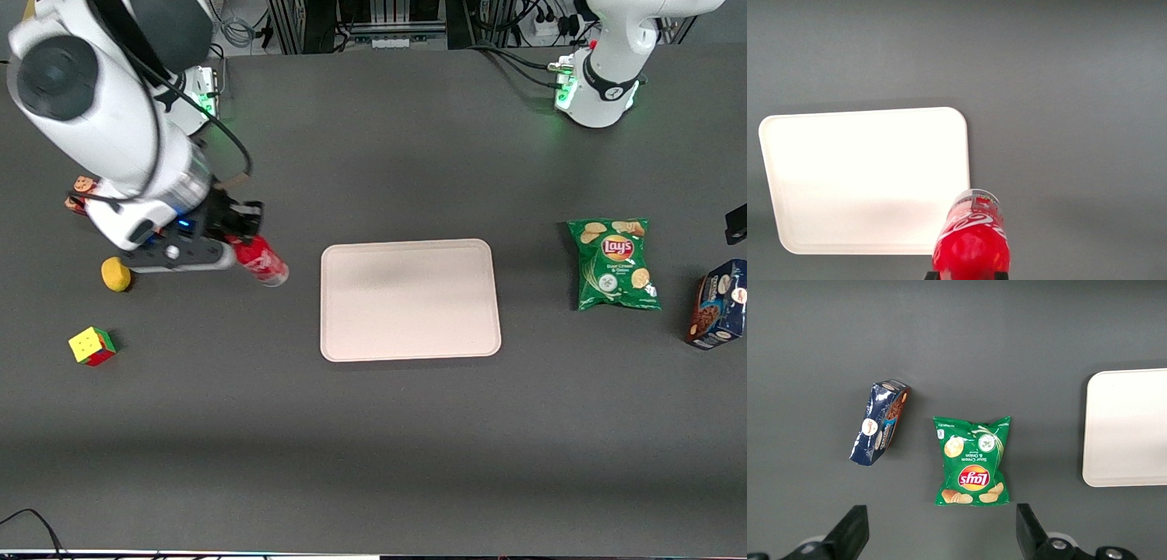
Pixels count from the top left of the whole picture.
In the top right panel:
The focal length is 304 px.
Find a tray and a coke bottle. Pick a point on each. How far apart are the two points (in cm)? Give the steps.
Tray: pixel (845, 176), depth ≈ 55.6 cm
Coke bottle: pixel (969, 250), depth ≈ 18.2 cm
Gap across the image ≈ 24.9 cm
Depth gap = 55.6 − 18.2 = 37.4 cm
Distance = √(gap across the image² + depth gap²) = √(24.9² + 37.4²) = 44.9 cm
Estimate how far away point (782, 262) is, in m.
0.606
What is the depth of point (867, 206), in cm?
56.6
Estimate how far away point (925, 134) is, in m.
0.530
